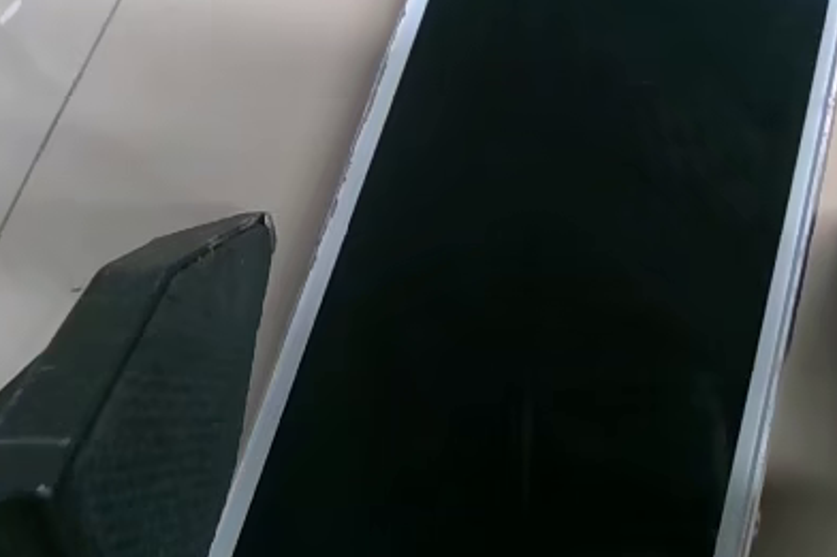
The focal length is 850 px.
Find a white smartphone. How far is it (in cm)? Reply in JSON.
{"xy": [496, 494], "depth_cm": 9.2}
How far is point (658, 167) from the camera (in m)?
0.101
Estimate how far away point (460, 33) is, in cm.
11.0
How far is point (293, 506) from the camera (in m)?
0.094
